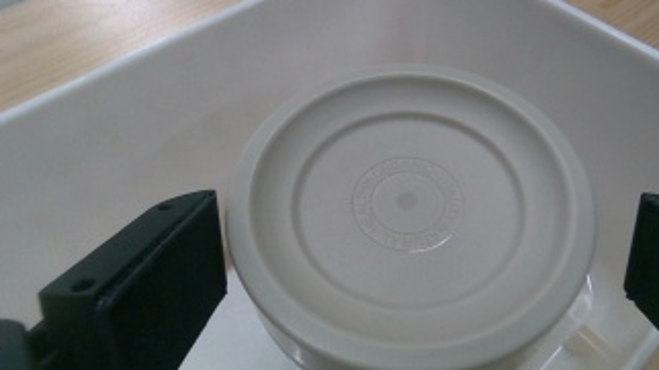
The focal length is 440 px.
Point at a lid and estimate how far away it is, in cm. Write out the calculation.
Position in the image: (412, 215)
Opposite edges: (228, 220), (592, 220)
Apparent span = 592 − 228 = 364 px
Actual span ≈ 7.2 cm
Depth = focal length × actual span / apparent span = 440 × 7.2 / 364 = 8.7 cm
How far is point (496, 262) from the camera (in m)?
0.089
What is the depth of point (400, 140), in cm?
10.9
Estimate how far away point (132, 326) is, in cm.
6.3
